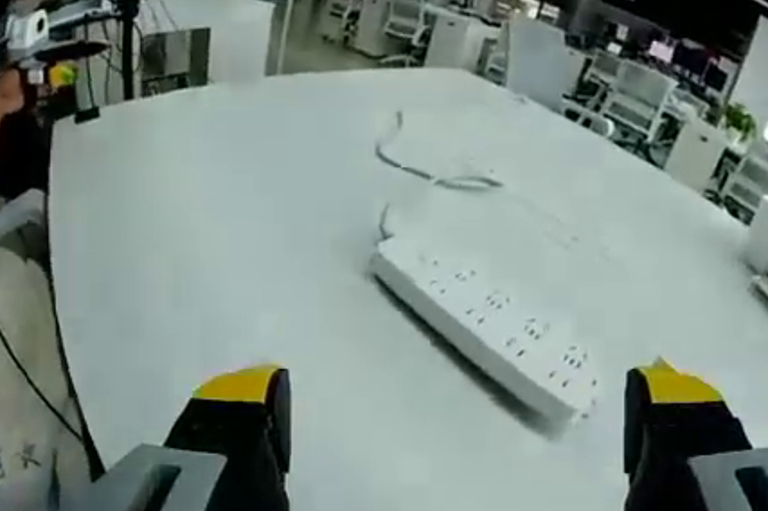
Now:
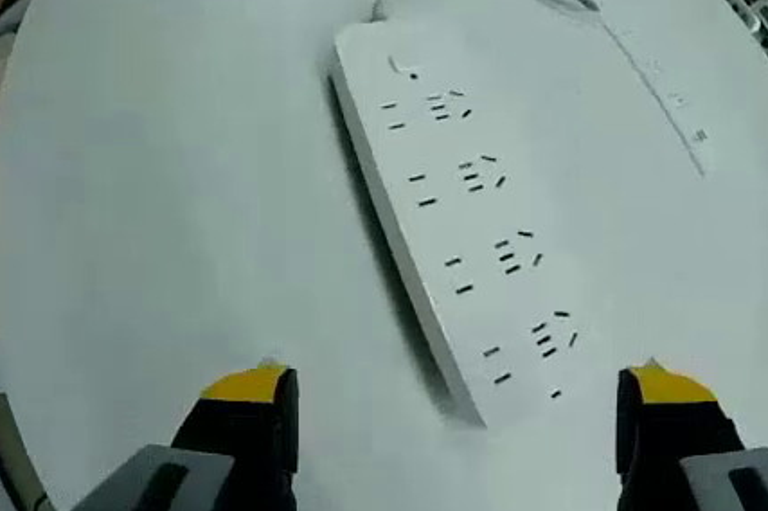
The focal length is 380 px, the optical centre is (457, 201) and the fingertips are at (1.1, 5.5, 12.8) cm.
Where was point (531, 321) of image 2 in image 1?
[561, 355]
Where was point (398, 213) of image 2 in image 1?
[470, 329]
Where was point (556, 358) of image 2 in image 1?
[583, 367]
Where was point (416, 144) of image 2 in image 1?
[458, 297]
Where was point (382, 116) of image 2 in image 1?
[432, 287]
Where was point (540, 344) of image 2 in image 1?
[571, 363]
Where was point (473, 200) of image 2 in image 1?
[501, 312]
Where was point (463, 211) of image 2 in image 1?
[499, 319]
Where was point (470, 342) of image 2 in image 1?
[539, 373]
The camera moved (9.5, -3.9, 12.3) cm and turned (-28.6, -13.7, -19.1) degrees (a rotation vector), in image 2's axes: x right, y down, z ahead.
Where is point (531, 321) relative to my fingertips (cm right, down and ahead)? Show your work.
Match in image 1: (561, 355)
Lens distortion: too large to triangulate
Depth: about 16.0 cm
Right of the camera: about 3.2 cm
Down from the camera: about 5.3 cm
From the fingertips = (right, down, depth) - fingertips = (3.2, 5.3, 16.0) - (1.1, 5.5, 12.8) = (2.1, -0.2, 3.2) cm
Is that point where the fingertips would close? no
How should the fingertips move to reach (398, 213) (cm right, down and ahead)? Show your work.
Match in image 1: (470, 329)
Lens distortion: small
With the camera's turn undone = (470, 329) rotated by (28.6, 13.7, 19.1) degrees = (550, 150)
Disparity in x = 550 - 398 = 152 px
Pixels from centre = 550 - 457 = 93 px
Depth = (focal length * move right - pixels from centre * move ahead) / disparity = (380 * 9.5 - 93 * 12.3) / 152 = (3610 - 1143.9) / 152 = 2466.1 / 152 = 16.2 cm
Right of the camera = (x - centre x) * depth / focal length = (398 - 457) * 16.2 / 380 = -2.5 cm
Down from the camera = (y - centre y) * depth / focal length = (213 - 201) * 16.2 / 380 = 0.5 cm
From the fingertips = (right, down, depth) - fingertips = (-2.5, 0.5, 16.2) - (1.1, 5.5, 12.8) = (-3.6, -5.0, 3.4) cm
Is that point where the fingertips would close? no
